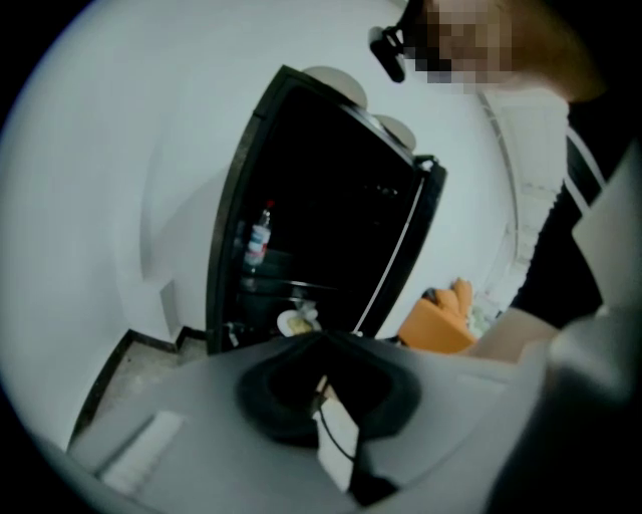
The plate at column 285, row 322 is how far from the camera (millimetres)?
470 millimetres
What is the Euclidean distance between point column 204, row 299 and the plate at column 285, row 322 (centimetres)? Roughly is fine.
44 centimetres
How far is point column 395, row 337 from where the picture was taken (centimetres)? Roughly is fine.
124 centimetres
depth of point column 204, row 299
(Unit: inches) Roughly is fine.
23 inches
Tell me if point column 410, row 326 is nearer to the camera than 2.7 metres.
yes
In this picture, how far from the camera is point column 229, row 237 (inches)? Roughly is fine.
8 inches
